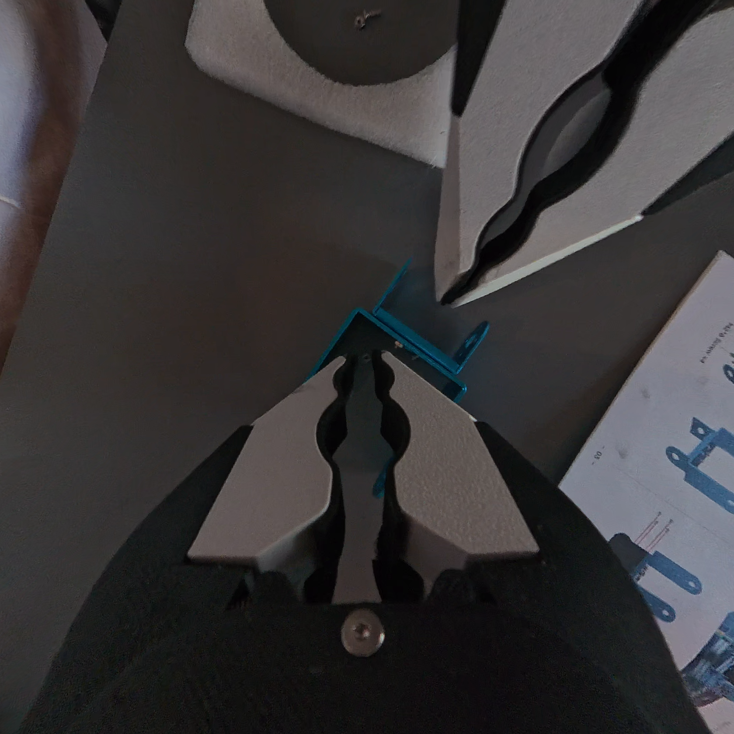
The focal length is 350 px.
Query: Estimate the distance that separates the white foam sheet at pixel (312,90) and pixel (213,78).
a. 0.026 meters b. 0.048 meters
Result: b
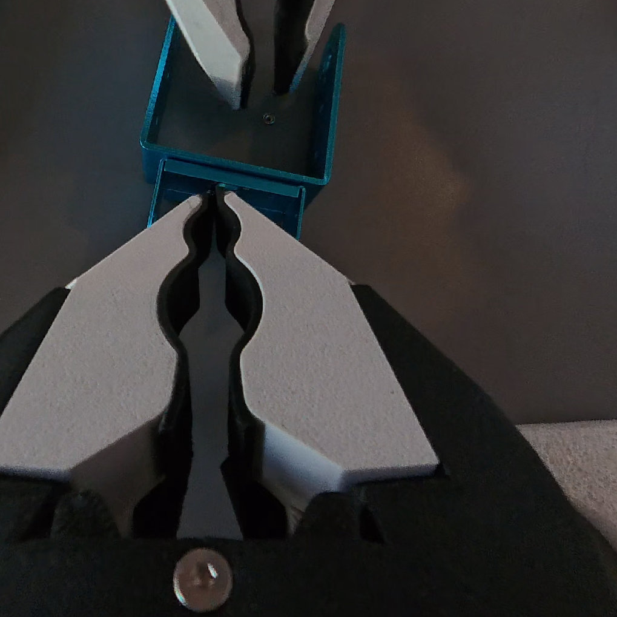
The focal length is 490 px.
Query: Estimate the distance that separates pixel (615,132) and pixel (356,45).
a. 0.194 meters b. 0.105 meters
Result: b
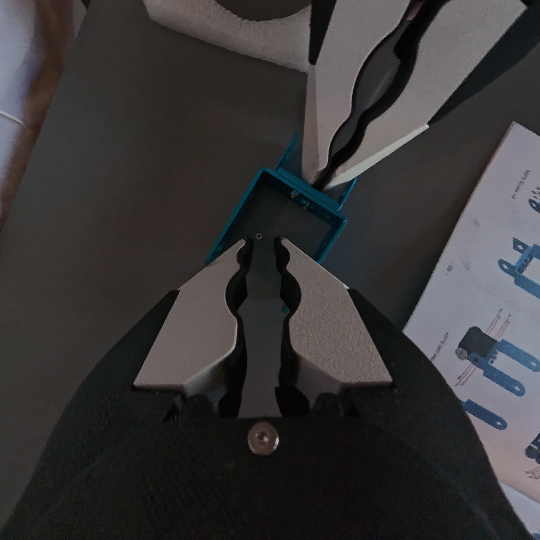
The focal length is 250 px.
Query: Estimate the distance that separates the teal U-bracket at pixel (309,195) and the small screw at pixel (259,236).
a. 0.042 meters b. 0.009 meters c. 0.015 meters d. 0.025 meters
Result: a
